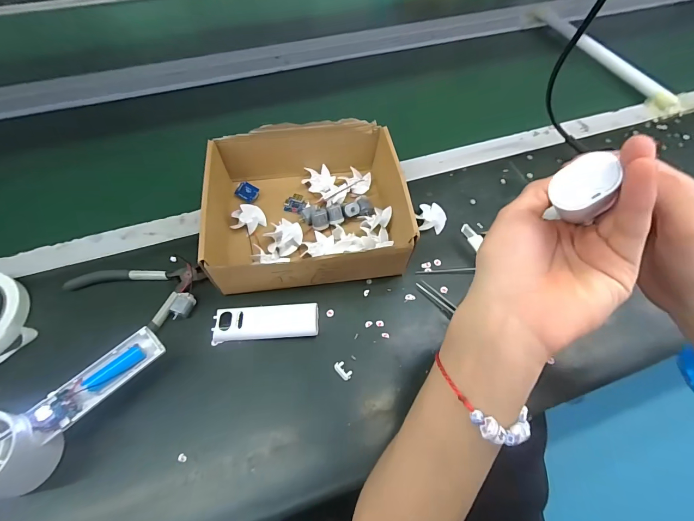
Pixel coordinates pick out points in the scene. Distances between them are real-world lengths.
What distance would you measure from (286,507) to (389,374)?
139 millimetres

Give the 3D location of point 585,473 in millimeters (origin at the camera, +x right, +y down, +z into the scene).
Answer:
(541, 482, 768)

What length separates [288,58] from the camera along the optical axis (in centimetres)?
62.4

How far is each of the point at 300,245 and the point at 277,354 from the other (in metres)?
0.124

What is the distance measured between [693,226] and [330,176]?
34.4 centimetres

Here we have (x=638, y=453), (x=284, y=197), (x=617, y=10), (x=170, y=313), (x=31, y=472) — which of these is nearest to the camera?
(x=31, y=472)

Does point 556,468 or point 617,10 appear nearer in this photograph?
point 556,468

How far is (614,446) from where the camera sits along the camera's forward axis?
2.610 ft

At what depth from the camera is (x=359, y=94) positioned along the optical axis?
94.4 cm

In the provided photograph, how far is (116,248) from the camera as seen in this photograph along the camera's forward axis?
1.292 feet

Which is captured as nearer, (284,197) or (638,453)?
(284,197)

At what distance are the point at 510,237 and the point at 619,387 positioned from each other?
3.475ft

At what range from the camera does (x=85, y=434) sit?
0.285m

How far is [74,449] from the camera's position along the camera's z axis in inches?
11.29

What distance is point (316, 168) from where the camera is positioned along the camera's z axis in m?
0.447

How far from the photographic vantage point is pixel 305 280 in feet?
1.178

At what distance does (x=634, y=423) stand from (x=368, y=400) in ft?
3.057

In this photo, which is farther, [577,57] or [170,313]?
[577,57]

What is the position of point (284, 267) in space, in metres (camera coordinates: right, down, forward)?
(-0.061, 0.007, 0.332)

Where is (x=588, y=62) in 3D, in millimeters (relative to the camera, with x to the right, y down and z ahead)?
(470, -385, 659)

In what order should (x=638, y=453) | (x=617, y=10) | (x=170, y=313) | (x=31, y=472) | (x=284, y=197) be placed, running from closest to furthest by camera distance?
(x=31, y=472) → (x=170, y=313) → (x=284, y=197) → (x=638, y=453) → (x=617, y=10)

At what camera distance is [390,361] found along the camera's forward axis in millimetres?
338

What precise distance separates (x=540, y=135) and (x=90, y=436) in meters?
0.654
